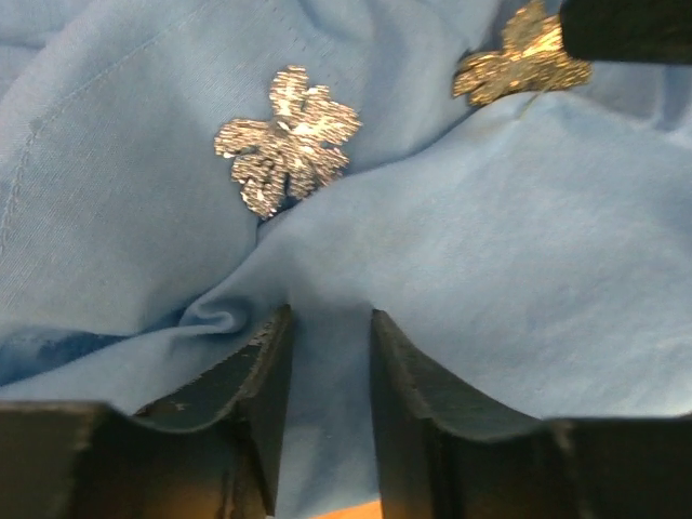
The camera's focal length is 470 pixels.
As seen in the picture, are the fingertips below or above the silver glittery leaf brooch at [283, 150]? below
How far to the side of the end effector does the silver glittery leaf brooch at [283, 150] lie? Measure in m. 0.012m left
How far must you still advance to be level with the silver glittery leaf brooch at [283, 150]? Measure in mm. 21mm
